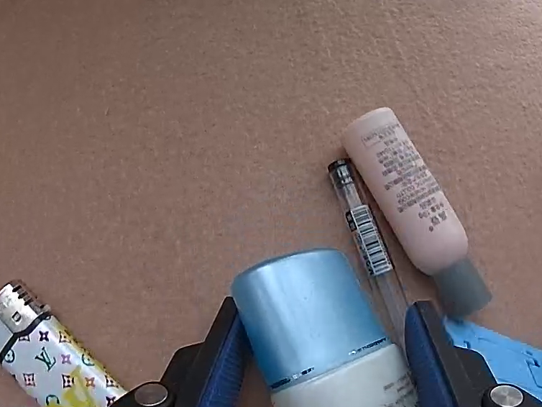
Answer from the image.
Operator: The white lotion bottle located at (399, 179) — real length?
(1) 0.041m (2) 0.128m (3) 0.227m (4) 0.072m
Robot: 4
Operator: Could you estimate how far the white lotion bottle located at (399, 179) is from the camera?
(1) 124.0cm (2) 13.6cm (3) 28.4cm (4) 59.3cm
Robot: 2
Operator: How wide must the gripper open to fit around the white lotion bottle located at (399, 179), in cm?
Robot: 2.0cm.
